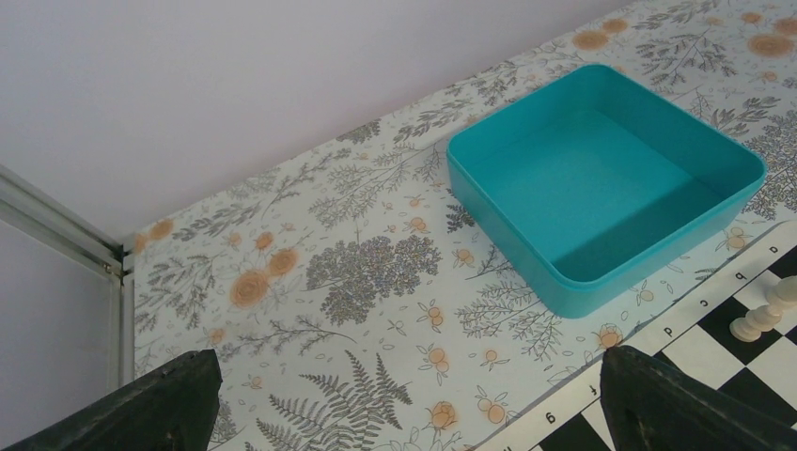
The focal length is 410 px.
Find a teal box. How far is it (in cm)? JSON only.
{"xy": [601, 182], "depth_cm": 38.2}
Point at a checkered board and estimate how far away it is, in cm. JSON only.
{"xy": [748, 370], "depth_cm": 27.5}
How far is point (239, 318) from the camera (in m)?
0.384
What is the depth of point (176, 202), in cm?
49.1
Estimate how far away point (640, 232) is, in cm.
34.7
